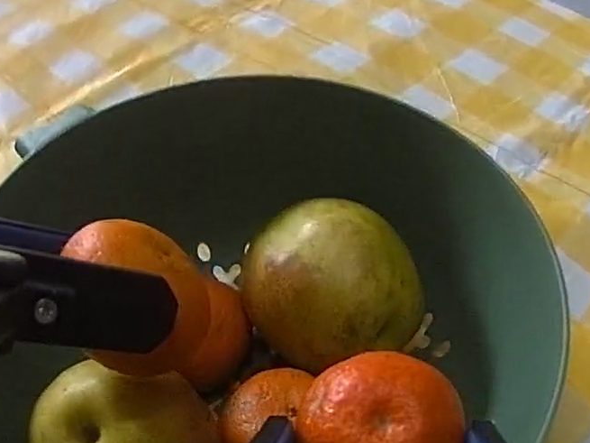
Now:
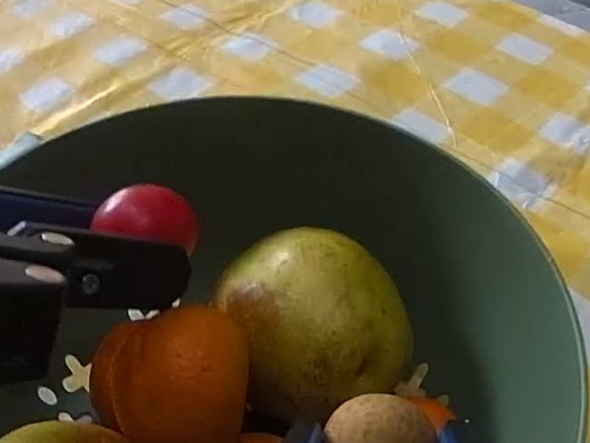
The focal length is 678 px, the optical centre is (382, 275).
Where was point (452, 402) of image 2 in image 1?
[452, 350]
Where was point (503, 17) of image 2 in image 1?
[504, 0]
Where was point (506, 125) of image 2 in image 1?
[505, 103]
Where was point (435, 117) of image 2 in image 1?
[440, 94]
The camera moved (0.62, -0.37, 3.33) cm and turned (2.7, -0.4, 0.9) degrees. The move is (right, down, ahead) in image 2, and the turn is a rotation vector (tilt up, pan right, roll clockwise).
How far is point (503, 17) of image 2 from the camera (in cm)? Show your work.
Same point in image 1: (504, 0)
Lens distortion: too large to triangulate
Estimated depth ≈ 43.2 cm
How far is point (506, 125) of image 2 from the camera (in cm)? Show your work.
Same point in image 1: (505, 103)
Lens distortion: too large to triangulate
Estimated depth ≈ 35.4 cm
